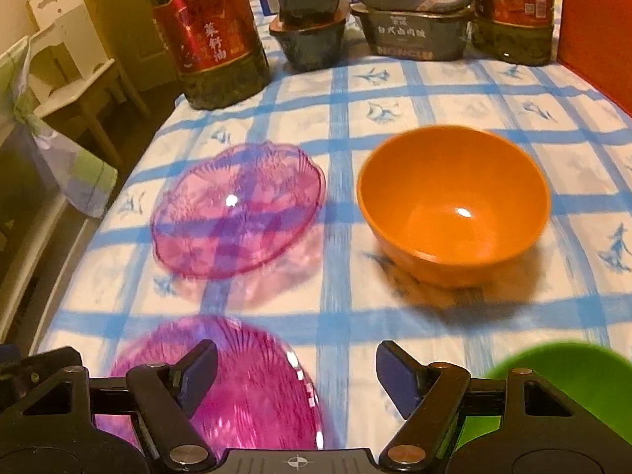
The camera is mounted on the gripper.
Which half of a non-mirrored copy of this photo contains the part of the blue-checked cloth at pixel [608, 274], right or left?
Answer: right
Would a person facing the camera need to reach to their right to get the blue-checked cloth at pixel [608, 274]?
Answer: no
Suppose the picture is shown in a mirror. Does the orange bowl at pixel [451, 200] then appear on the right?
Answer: no
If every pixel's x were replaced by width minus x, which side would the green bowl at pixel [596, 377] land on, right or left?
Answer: left
